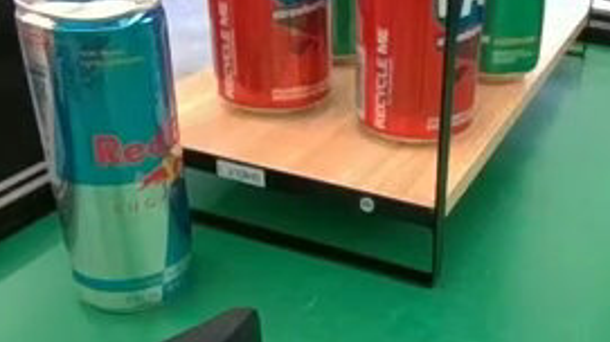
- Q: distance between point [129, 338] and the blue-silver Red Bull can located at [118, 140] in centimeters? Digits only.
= 9.0
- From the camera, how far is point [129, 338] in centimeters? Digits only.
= 33.8
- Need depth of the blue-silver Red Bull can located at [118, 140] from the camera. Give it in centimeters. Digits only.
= 31.0
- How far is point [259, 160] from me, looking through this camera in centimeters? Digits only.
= 38.3
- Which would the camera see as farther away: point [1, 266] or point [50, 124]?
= point [1, 266]
